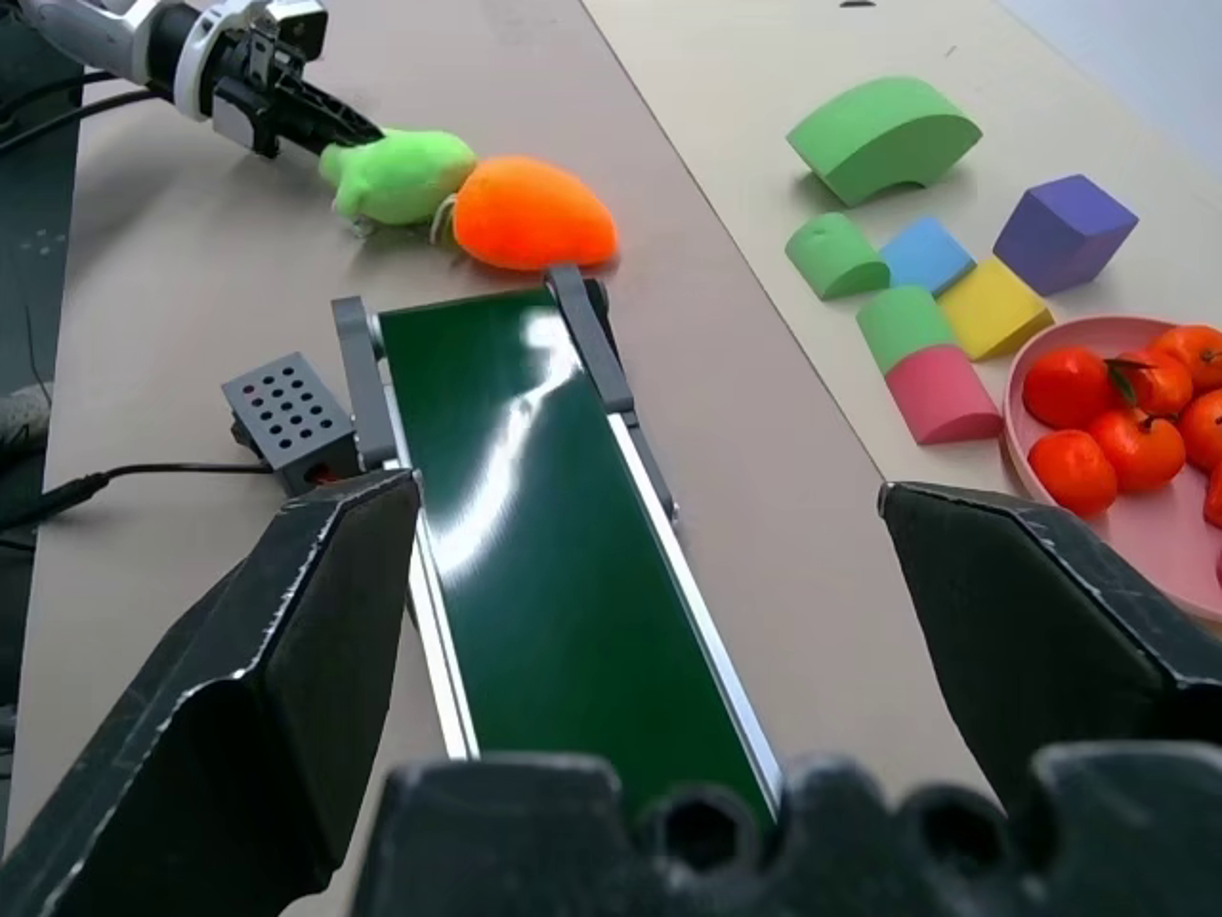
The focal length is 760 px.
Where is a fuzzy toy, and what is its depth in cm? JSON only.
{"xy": [392, 180], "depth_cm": 43.2}
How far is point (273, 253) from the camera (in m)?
0.452
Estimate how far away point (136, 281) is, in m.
0.431
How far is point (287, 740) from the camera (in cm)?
6.0
